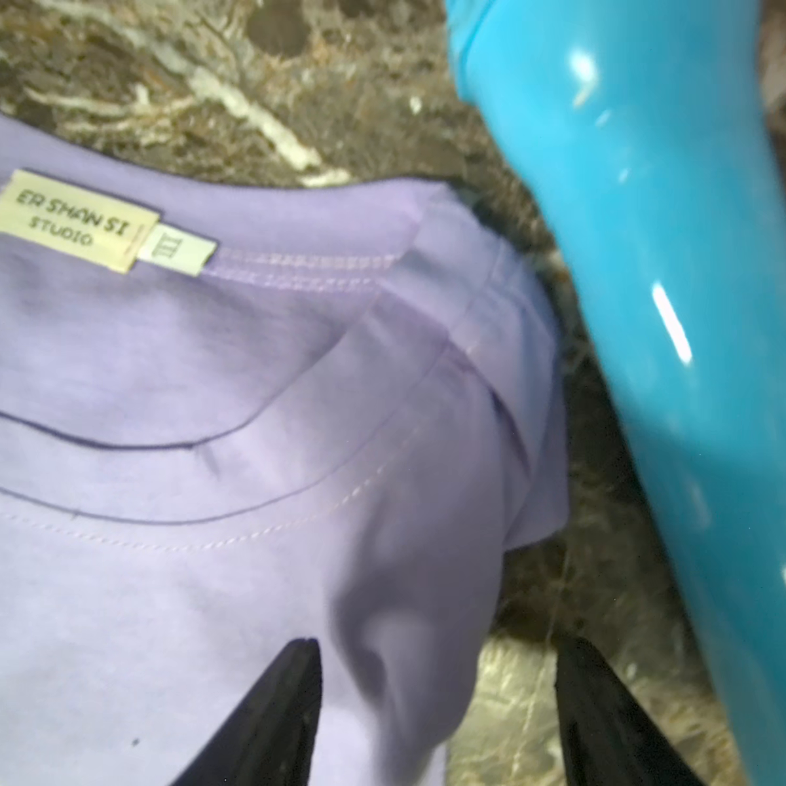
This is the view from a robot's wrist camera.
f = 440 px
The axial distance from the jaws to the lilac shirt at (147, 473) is 24mm.
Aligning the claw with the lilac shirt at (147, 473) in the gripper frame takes 68mm to the left and 27mm up.
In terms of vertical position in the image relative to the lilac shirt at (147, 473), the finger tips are further down.
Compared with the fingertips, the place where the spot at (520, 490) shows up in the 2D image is higher.
